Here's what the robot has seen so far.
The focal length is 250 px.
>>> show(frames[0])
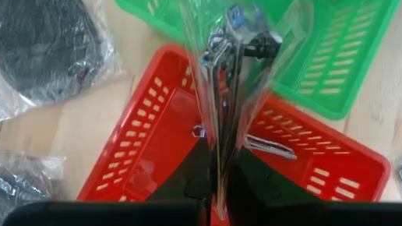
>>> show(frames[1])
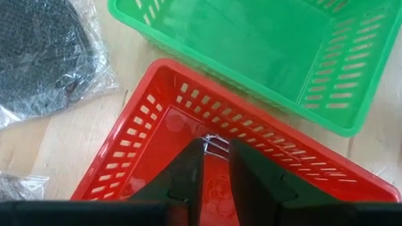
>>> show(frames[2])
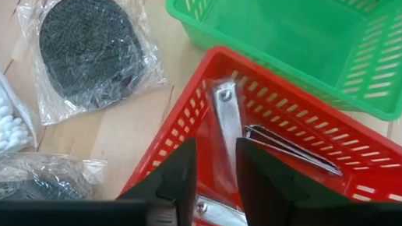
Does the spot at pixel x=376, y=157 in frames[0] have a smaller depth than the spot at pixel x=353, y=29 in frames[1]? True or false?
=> true
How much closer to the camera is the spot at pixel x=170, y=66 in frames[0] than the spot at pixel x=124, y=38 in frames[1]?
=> 1.1 inches
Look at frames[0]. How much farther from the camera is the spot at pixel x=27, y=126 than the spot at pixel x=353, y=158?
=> approximately 1.0 inches
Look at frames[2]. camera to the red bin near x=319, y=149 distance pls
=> approximately 7.3 inches
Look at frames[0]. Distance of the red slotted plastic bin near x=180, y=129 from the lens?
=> approximately 7.6 inches
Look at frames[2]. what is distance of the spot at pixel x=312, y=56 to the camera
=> approximately 8.2 inches
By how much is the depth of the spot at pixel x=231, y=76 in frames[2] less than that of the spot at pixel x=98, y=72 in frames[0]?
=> 1.0 inches
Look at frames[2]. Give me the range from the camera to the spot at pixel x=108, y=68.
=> approximately 7.5 inches
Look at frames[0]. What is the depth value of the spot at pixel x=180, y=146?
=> approximately 7.6 inches
